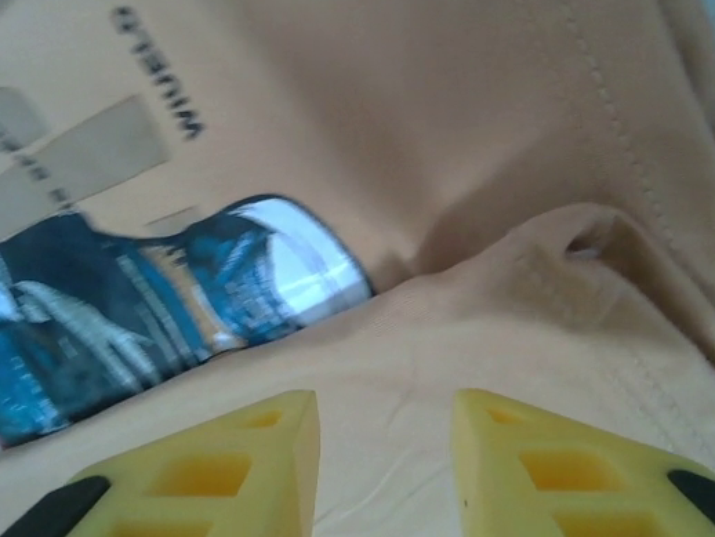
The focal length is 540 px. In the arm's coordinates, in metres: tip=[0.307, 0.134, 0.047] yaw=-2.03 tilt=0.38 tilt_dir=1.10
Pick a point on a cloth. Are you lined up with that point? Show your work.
Cloth: pixel (450, 65)
Where the gripper would land: (435, 313)
Gap right in the image ≈ 0.000 m
Gap up in the image ≈ 0.054 m
Image right, in the arm's axes = (cos(yaw), sin(yaw)) = (cos(-2.03), sin(-2.03)) = (-0.443, -0.896)
Image up, in the arm's axes = (-sin(yaw), cos(yaw)) = (0.896, -0.443)
Move = gap right · image right + gap up · image up = 0.000 · (-0.443, -0.896) + 0.054 · (0.896, -0.443) = (0.048, -0.024) m
Target = tip + move = (0.307, 0.134) + (0.048, -0.024) = (0.355, 0.110) m
Length of the move = √(0.048² + (-0.024)²) = 0.054 m
Lined up (within 0.02 m)? 0.054 ≥ 0.02, so no
